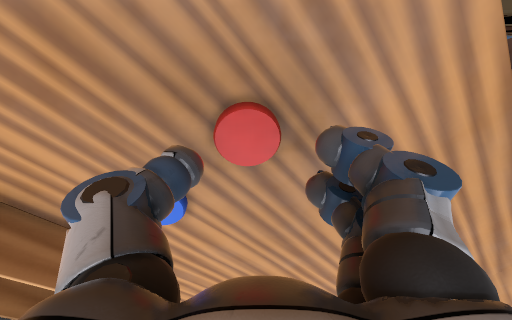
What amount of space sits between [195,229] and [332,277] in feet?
0.687

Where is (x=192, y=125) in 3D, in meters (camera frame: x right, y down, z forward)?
(-0.045, -0.025, 0.143)

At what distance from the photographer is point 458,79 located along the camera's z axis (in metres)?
0.133

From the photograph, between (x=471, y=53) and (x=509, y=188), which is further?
(x=509, y=188)

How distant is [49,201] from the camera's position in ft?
0.581

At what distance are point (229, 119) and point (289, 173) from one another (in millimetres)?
73

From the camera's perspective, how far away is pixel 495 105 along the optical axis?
5.72 inches

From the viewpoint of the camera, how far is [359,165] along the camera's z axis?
0.267 ft

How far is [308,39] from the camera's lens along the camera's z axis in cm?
11.6

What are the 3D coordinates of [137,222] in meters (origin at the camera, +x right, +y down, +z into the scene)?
(-0.038, 0.020, 0.064)

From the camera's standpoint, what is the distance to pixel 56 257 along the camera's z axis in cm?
17.9

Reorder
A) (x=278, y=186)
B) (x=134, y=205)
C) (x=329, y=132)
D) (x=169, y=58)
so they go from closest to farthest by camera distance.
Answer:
(x=134, y=205)
(x=329, y=132)
(x=169, y=58)
(x=278, y=186)

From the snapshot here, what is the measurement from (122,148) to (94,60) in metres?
0.060

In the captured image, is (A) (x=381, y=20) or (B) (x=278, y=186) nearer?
(A) (x=381, y=20)

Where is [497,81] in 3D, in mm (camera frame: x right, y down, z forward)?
(163, -53, 135)

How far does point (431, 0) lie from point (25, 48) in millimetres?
224

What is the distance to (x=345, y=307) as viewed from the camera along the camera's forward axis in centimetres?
3.5

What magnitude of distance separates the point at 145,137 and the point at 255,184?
94 mm

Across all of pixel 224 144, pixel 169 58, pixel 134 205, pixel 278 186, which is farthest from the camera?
pixel 278 186

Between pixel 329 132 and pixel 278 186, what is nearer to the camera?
pixel 329 132

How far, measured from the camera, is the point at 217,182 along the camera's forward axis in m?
0.174

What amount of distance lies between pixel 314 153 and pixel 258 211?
80 mm

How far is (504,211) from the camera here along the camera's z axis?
21.7 centimetres
